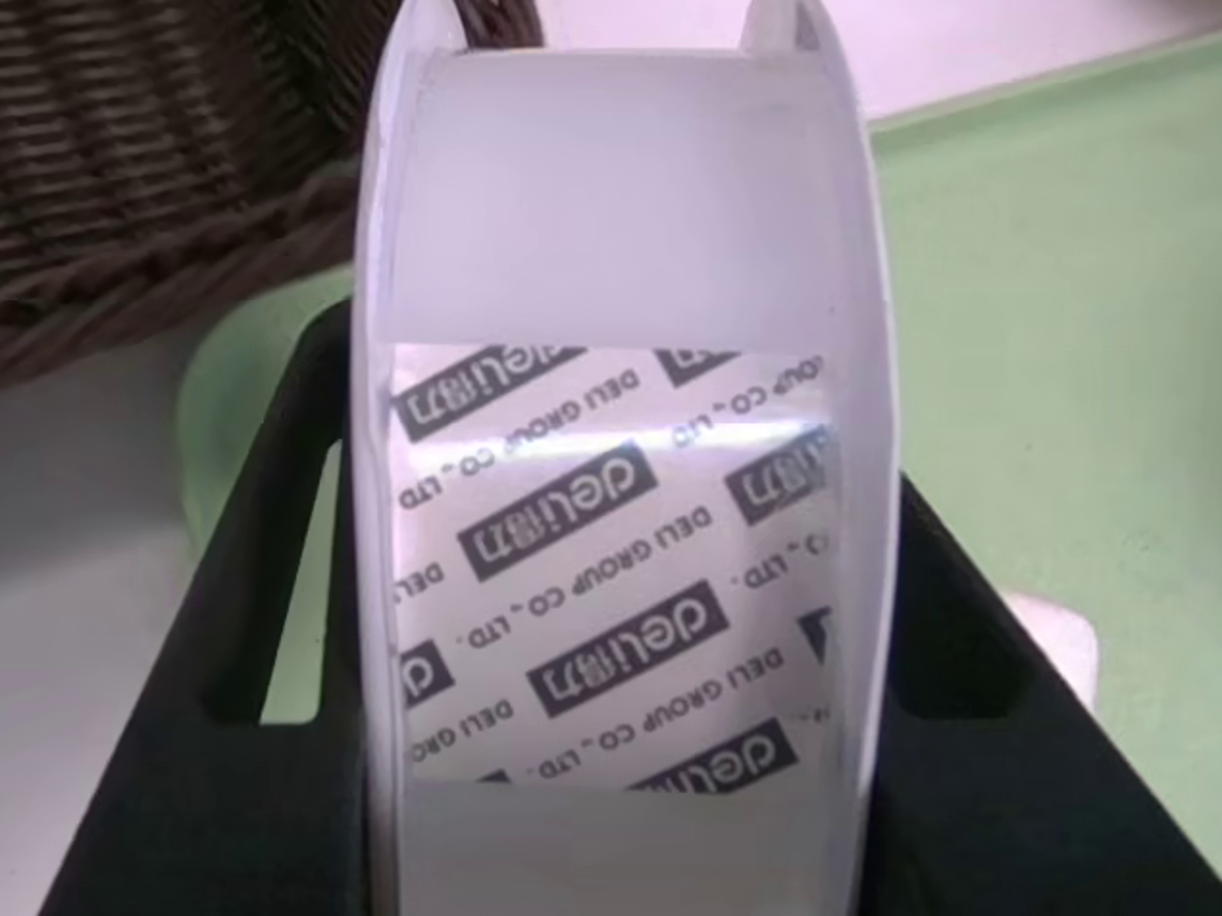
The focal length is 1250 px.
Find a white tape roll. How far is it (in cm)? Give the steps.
Position in the image: (624, 306)
Edges: (357, 513), (896, 510)
Apparent size = √((896 - 357)² + (513 - 510)²) = 539 px
True size ≈ 5.2 cm
Distance from the camera = focal length × true size / apparent size = 1250 × 5.2 / 539 = 12.1 cm
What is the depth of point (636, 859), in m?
0.125
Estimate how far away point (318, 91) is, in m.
0.306
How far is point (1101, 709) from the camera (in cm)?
27.8
